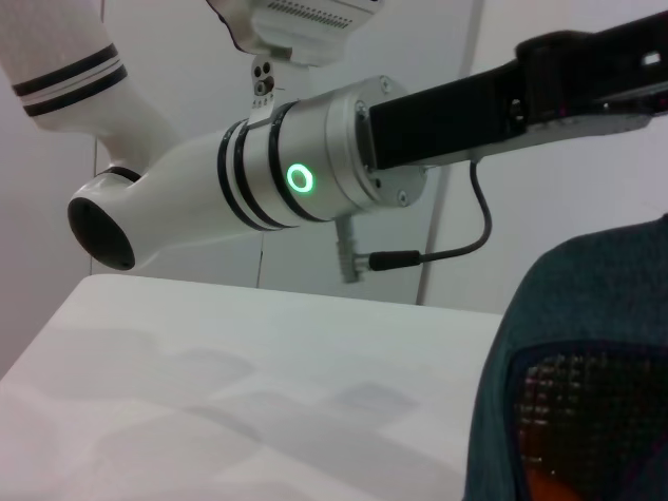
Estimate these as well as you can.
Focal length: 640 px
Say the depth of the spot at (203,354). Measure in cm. 52.7cm
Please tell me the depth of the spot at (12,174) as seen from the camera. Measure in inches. 51.8in
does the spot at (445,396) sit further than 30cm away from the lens Yep
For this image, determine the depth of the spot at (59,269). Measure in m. 1.380m
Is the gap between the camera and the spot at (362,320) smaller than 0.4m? Nope
